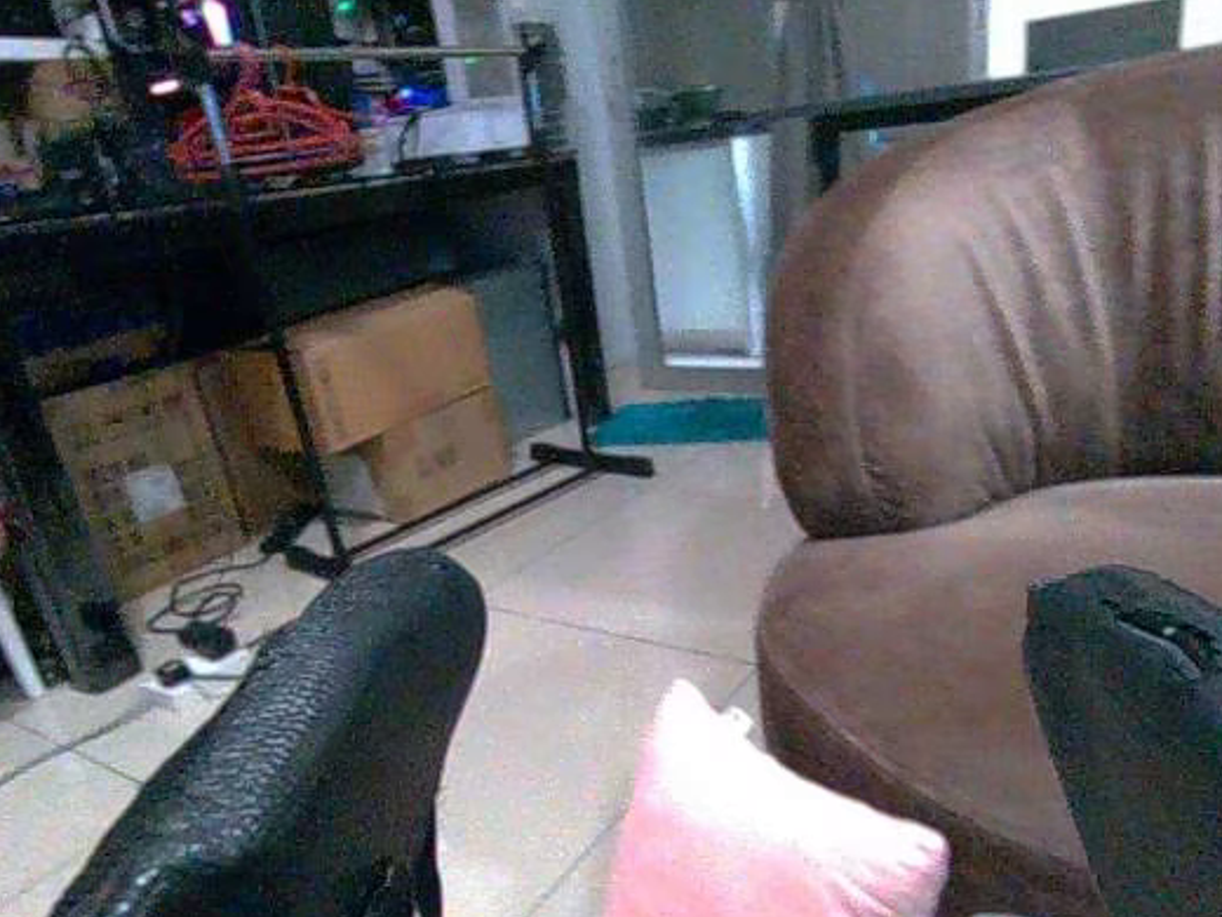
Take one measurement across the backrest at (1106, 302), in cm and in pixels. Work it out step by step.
Real size ≈ 36.9 cm
Opposite edges: (1081, 77), (1126, 474)
Apparent size = sqrt((1126 - 1081)^2 + (474 - 77)^2) = 400 px
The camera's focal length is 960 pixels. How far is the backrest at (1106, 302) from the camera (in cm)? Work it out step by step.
Distance = focal length * real size / apparent size = 960 * 36.9 / 400 = 88.6 cm
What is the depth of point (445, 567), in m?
0.093
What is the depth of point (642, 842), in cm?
65.3
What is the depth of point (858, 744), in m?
0.591
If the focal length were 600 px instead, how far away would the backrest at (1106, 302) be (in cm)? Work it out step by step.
Distance = focal length * real size / apparent size = 600 * 36.9 / 400 = 55.4 cm
